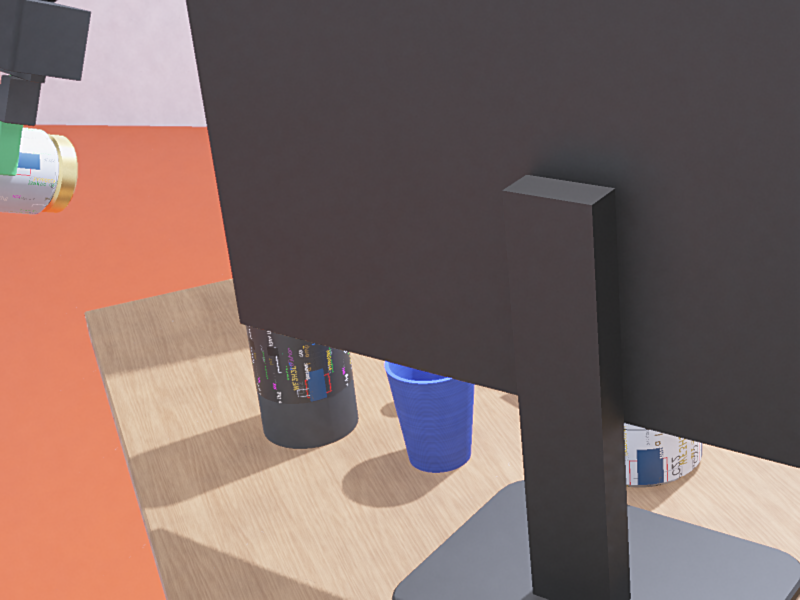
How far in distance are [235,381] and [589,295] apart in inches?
19.81

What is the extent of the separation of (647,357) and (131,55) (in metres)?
4.19

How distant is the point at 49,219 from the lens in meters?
4.14

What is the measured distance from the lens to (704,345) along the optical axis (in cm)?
75.9

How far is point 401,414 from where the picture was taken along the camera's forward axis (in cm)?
102.0

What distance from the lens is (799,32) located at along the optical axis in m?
0.66

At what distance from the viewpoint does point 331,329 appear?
930 millimetres

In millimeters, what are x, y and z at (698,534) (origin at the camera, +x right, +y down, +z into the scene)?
(194, 152, 918)

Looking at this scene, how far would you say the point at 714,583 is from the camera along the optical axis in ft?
2.86

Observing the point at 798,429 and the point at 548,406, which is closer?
the point at 798,429

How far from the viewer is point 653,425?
2.631 ft

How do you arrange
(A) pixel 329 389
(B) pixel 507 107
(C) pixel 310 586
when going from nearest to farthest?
(B) pixel 507 107
(C) pixel 310 586
(A) pixel 329 389

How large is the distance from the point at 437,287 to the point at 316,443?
0.27 meters

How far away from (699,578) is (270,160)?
37.5cm

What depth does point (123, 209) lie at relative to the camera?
415.1 cm

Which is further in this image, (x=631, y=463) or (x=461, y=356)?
(x=631, y=463)

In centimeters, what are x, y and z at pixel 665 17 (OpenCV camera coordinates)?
(13.0, -13.8, 69.3)
